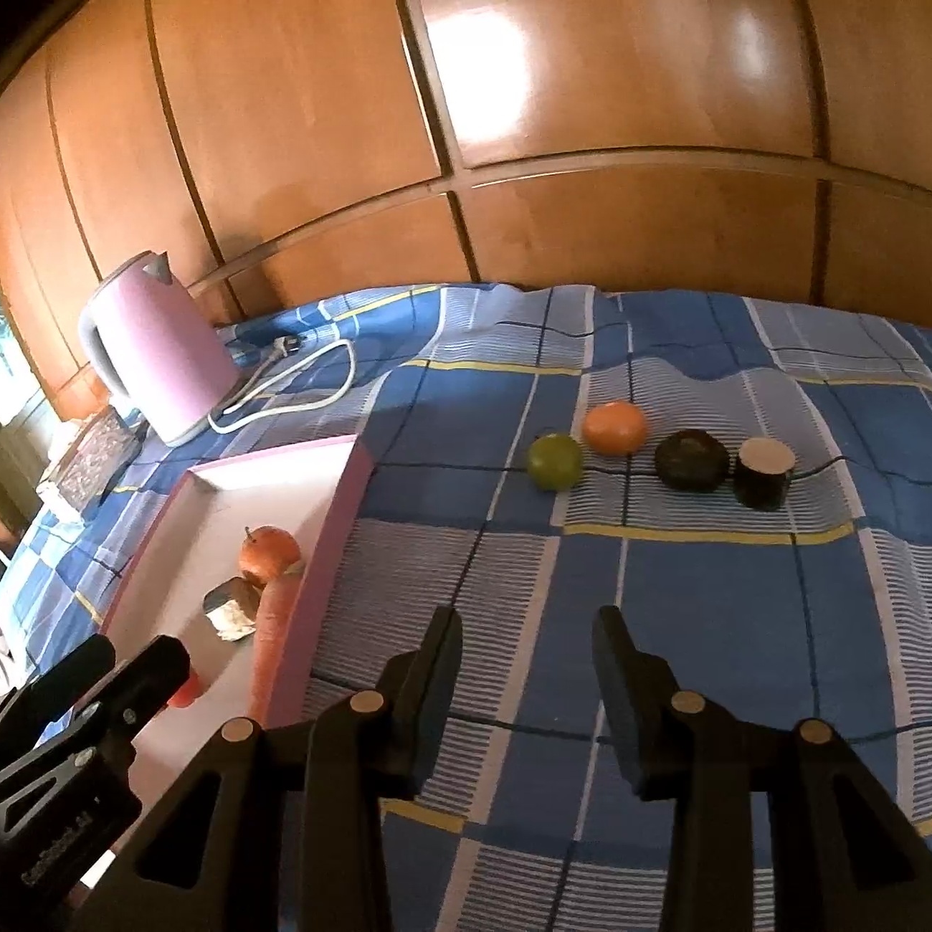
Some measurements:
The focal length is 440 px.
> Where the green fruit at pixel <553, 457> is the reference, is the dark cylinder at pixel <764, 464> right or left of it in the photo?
right
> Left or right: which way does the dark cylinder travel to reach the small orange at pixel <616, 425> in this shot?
left
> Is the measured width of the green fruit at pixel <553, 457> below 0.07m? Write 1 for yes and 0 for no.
1
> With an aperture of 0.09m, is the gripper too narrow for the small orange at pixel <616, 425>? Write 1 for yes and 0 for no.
0
